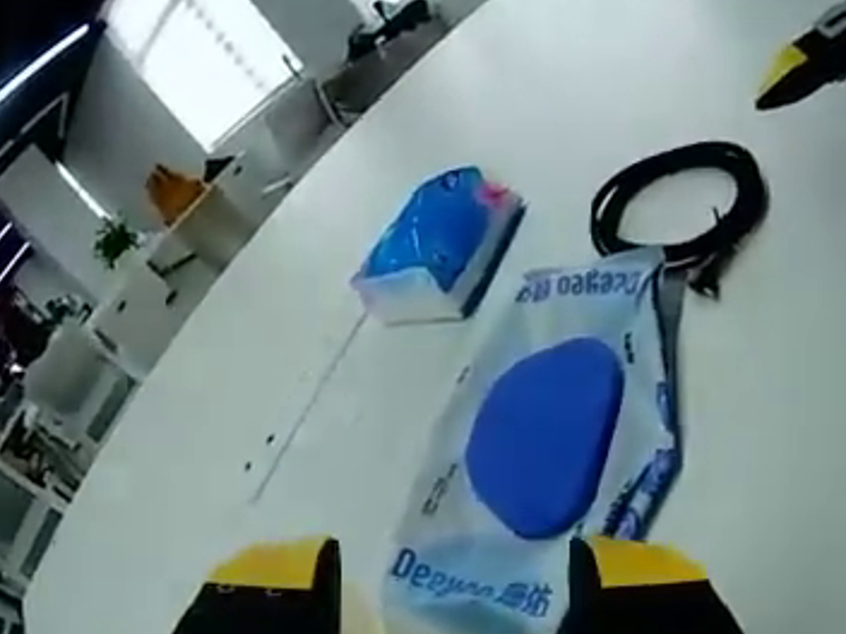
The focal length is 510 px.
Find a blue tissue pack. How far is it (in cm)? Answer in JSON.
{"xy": [431, 265], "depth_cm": 37.9}
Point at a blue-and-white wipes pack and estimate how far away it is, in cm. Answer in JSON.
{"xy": [553, 445], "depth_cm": 24.7}
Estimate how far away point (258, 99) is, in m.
3.453
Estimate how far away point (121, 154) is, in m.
4.406
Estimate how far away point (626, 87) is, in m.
0.524
